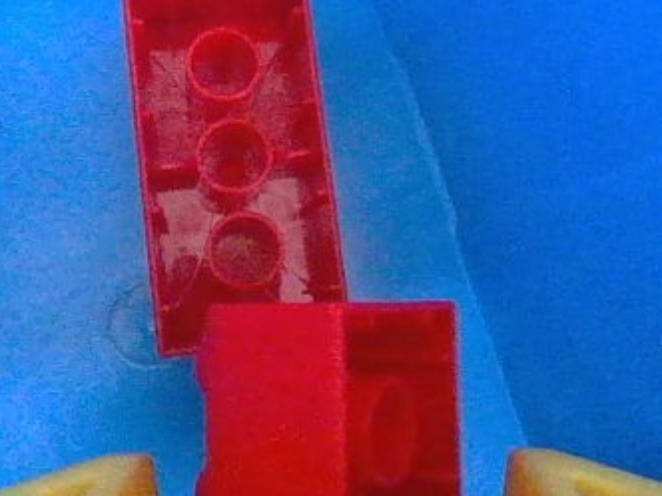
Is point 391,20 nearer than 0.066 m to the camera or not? No.
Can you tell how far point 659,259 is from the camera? Around 0.099 m.
